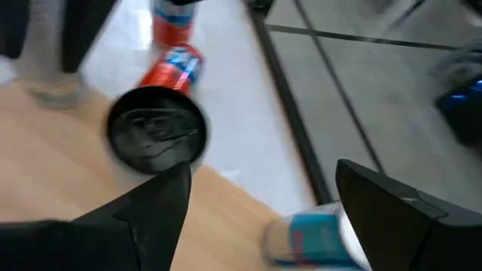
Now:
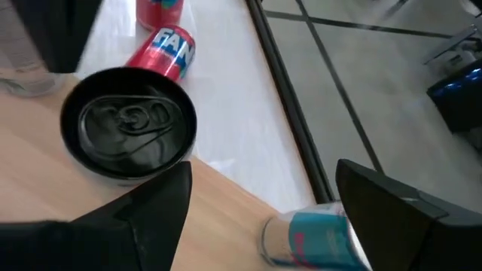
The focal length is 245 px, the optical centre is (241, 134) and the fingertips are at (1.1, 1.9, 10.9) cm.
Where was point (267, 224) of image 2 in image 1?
[270, 228]
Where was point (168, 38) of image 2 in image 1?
[179, 55]
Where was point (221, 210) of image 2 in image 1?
[227, 214]
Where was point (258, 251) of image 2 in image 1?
[262, 253]
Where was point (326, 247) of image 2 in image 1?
[321, 244]
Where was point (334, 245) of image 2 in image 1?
[328, 242]
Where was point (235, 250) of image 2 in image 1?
[240, 252]
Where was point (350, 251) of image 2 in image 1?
[341, 246]
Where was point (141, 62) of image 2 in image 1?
[156, 77]
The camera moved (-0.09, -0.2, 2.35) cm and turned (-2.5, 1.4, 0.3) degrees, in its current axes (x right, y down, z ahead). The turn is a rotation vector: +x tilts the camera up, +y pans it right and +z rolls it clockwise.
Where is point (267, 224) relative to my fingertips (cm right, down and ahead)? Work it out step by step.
In image 1: (270, 228)
Lens distortion: small
Without the rotation = (270, 228) rotated by (2.5, -1.4, -0.3) degrees = (264, 216)
Shift in y = 216 - 224 = -8 px, too small to triangulate
Estimated depth: about 25.1 cm
Right of the camera = (x - centre x) * depth / focal length = (267 - 241) * 25.1 / 245 = 2.7 cm
Down from the camera = (y - centre y) * depth / focal length = (224 - 134) * 25.1 / 245 = 9.2 cm
Offset = (right, down, depth) - fingertips = (2.7, 9.2, 25.1) - (1.1, 1.9, 10.9) = (1.6, 7.3, 14.2) cm
Would closing now pinch that exact spot? no
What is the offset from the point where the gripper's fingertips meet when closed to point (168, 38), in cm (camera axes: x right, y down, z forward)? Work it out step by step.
In image 1: (179, 55)
Lens distortion: small
Without the rotation = (179, 55) rotated by (2.5, -1.4, -0.3) degrees = (171, 43)
Shift in y = 43 - 38 = 5 px, too small to triangulate
Estimated depth: about 30.1 cm
Right of the camera = (x - centre x) * depth / focal length = (168 - 241) * 30.1 / 245 = -9.0 cm
Down from the camera = (y - centre y) * depth / focal length = (38 - 134) * 30.1 / 245 = -11.8 cm
Offset = (right, down, depth) - fingertips = (-9.0, -11.8, 30.1) - (1.1, 1.9, 10.9) = (-10.1, -13.7, 19.2) cm
Would closing now pinch that exact spot? no
